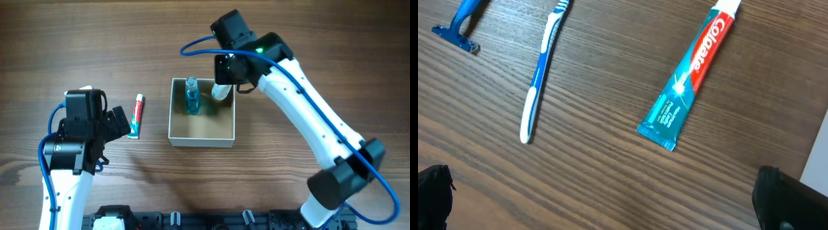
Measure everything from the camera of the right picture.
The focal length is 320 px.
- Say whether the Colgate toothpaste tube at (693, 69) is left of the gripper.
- No
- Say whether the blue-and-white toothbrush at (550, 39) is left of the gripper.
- Yes
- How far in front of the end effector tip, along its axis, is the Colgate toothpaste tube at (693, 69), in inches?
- About 6.4 inches
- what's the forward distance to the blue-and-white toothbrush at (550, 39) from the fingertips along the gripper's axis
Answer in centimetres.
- About 19.0 centimetres
